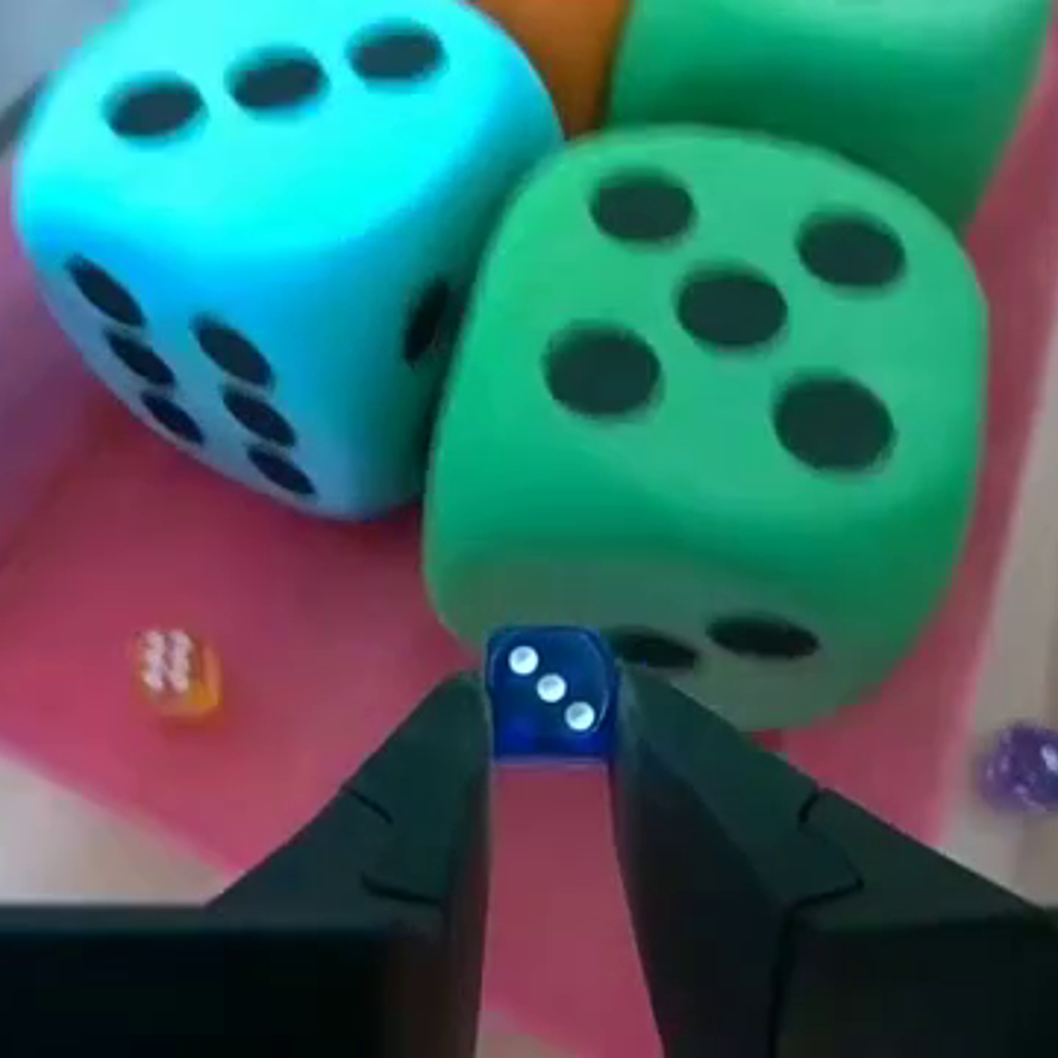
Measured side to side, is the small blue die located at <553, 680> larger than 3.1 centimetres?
No.
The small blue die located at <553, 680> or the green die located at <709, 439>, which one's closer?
The small blue die.
